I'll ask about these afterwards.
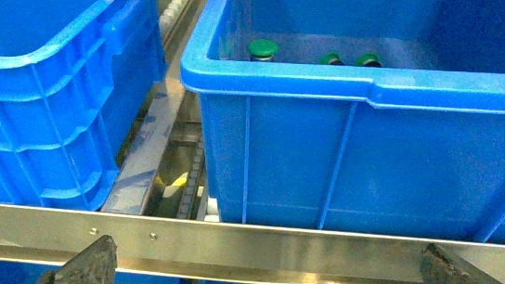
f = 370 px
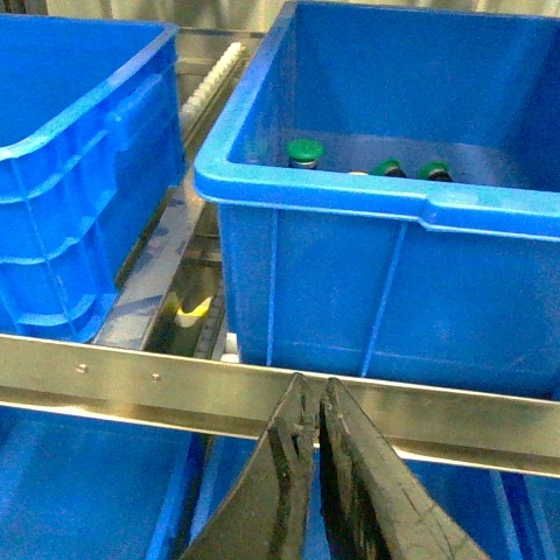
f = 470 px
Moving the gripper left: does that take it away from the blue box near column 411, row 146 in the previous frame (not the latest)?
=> Yes.
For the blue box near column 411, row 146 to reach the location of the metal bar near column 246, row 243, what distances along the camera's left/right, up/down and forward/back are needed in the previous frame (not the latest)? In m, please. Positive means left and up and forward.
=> 0.108, -0.077, 0.061
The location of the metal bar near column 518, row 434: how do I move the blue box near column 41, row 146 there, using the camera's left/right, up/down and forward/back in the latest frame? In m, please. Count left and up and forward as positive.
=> -0.305, -0.184, 0.038
